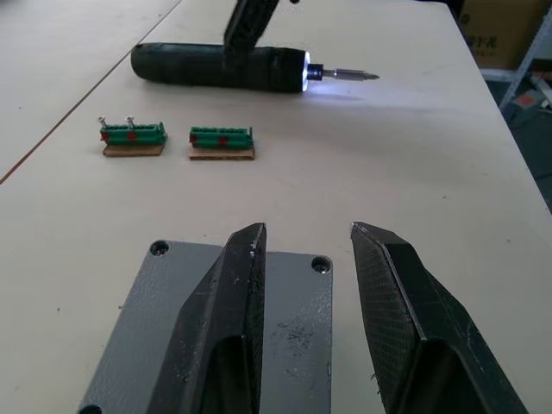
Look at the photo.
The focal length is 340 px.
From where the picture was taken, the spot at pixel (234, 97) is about 12.9 in away.
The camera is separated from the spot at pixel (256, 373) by 2.6 in.
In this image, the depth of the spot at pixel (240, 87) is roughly 13.1 in.
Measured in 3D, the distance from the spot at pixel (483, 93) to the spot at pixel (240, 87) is 9.7 in.
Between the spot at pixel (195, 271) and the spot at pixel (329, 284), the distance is 2.2 in.
